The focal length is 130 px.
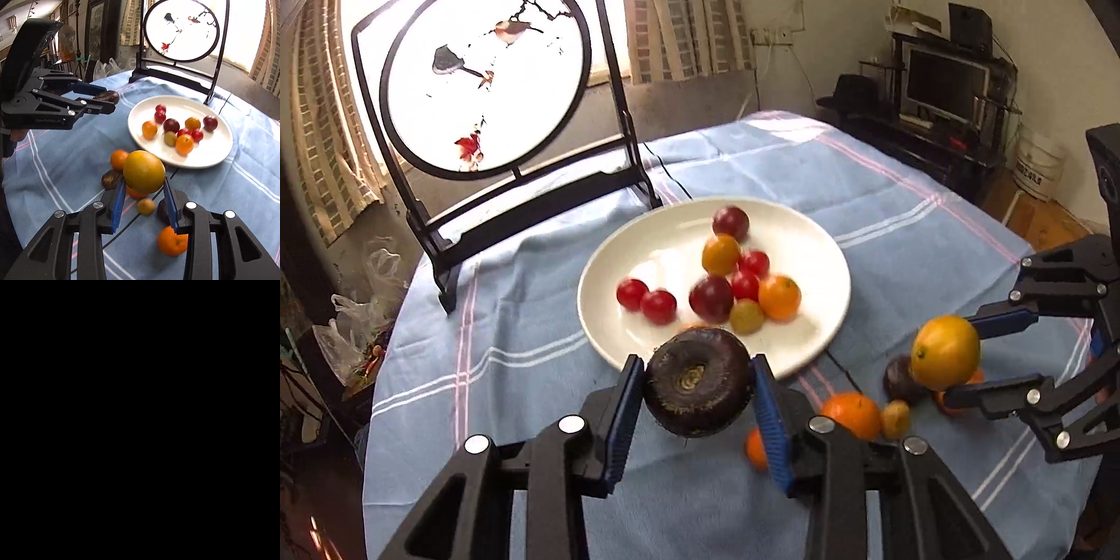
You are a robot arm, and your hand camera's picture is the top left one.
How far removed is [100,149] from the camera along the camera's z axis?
27.1 cm

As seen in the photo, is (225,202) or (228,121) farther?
(228,121)

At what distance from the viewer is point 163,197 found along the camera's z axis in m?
0.202

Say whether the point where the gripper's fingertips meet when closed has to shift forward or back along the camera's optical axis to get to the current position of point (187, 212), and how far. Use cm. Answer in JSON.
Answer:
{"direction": "back", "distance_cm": 5.9}

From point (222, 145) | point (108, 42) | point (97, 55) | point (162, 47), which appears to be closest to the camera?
point (222, 145)

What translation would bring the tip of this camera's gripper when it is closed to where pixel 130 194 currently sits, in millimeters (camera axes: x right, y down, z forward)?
(-21, 41, 66)

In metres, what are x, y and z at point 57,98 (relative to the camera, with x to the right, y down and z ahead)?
(-0.086, -0.044, 0.116)

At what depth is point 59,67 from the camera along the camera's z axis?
2.569m

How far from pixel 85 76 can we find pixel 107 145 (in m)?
1.819

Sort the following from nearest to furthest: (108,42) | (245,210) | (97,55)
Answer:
(245,210), (108,42), (97,55)

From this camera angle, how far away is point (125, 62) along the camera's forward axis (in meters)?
1.428

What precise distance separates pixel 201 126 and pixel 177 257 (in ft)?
0.999

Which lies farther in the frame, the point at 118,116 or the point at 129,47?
the point at 129,47

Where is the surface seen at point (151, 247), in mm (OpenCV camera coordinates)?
(15, 150, 142)

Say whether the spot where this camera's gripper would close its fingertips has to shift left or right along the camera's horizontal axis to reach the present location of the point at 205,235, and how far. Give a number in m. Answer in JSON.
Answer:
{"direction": "right", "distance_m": 0.025}

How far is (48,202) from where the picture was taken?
17.4 centimetres

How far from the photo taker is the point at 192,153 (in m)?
0.261

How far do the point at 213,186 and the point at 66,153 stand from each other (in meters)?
0.307

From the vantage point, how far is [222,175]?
0.226 metres

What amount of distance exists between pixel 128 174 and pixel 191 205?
2.27 inches

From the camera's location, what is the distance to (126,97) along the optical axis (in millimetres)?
427

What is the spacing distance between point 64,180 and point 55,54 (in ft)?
12.936

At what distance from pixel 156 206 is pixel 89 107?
17.2 cm

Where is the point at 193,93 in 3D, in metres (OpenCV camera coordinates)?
(0.225, -0.198, 0.503)

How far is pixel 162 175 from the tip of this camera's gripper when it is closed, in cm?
2.6

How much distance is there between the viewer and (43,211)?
0.159m

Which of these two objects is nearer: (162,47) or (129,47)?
(162,47)
